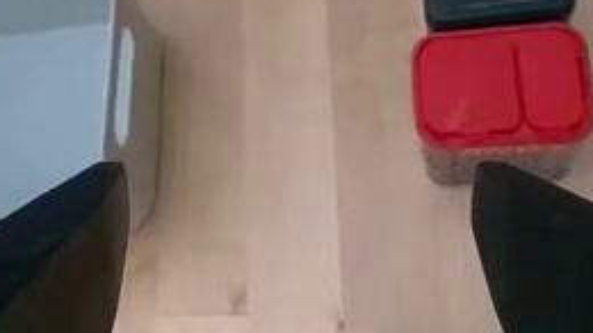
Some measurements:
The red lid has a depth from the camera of 28.1 cm.
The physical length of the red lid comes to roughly 6.4 cm.
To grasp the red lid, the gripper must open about 4.5 cm.
